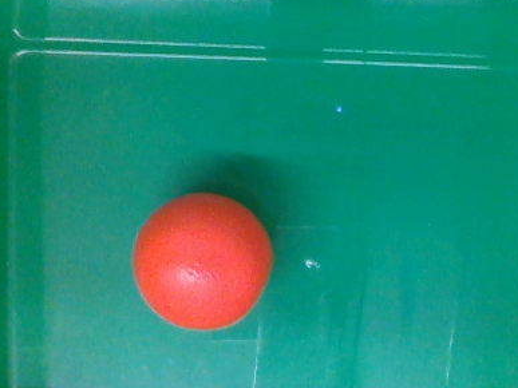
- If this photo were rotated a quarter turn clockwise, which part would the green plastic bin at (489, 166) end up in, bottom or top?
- bottom
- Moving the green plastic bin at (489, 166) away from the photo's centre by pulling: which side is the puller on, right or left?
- right
